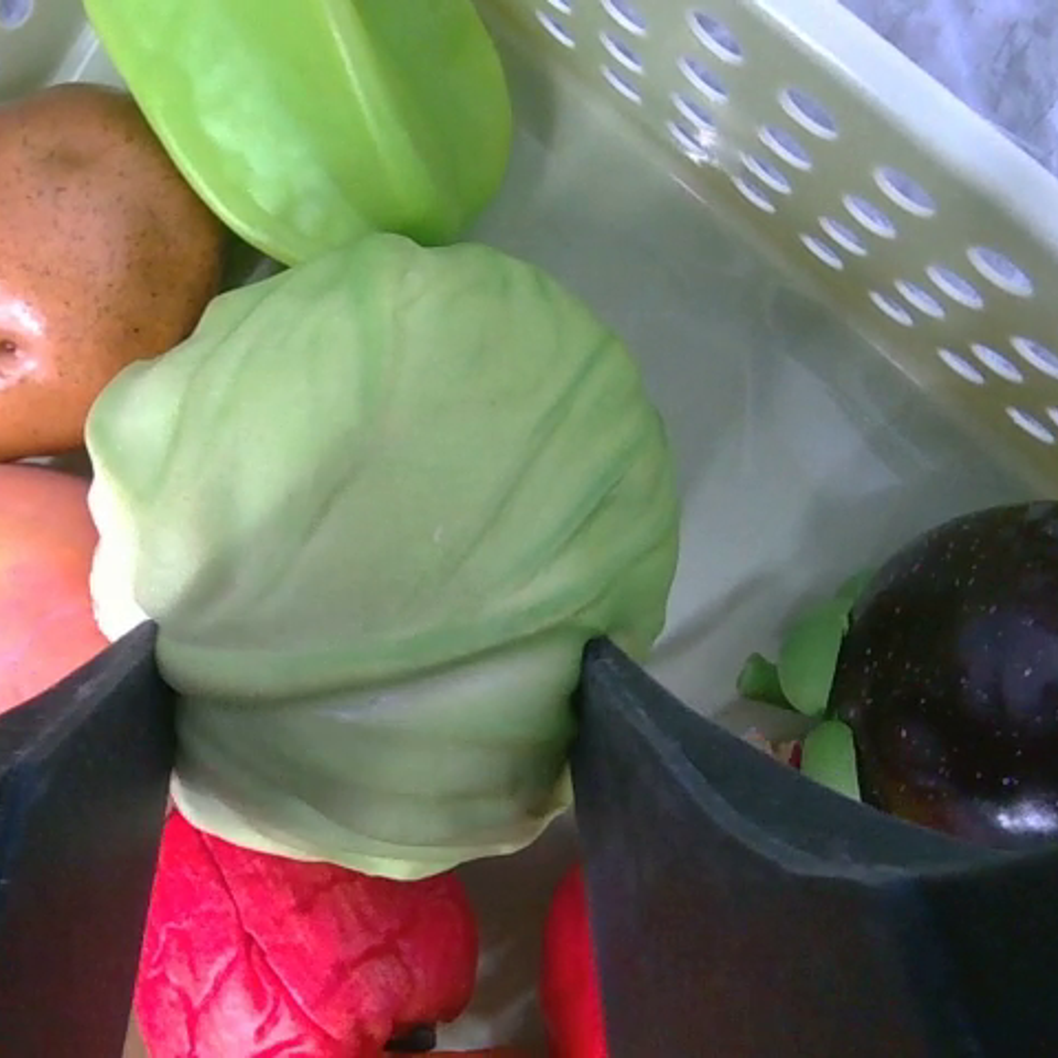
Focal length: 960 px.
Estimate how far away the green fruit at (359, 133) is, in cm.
16.0
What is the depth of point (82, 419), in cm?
17.7
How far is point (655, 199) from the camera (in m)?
0.186
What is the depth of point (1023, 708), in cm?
13.2
